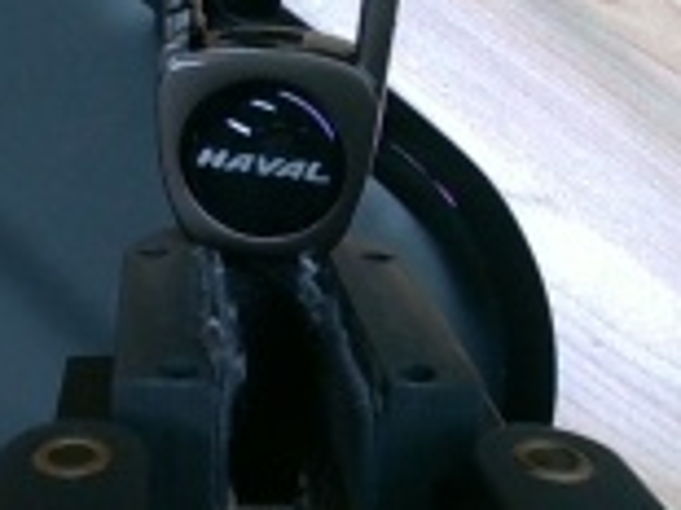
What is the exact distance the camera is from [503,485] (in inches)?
2.87

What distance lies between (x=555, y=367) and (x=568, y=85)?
8.5 centimetres

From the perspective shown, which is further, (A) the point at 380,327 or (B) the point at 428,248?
(B) the point at 428,248

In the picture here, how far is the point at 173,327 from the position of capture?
84mm

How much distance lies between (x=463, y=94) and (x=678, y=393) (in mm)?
108

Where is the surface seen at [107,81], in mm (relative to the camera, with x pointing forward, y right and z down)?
(257, -64, -48)

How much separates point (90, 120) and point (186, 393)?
0.194 metres

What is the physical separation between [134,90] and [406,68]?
79 millimetres

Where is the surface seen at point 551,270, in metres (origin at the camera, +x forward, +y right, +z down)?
(0.291, 0.059, 0.005)

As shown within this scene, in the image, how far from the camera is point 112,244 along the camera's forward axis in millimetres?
257

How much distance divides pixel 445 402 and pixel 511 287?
199 millimetres

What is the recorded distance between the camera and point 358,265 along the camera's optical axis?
3.87 inches

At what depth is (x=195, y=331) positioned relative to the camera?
0.276 ft

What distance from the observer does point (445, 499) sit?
80 millimetres

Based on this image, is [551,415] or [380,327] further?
[551,415]

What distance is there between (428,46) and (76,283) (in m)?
0.122

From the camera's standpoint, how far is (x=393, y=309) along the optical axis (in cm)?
9.0

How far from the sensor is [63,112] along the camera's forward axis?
25.4 cm

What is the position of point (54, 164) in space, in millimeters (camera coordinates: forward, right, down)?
(253, -78, -25)

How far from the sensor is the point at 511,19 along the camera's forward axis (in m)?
0.292
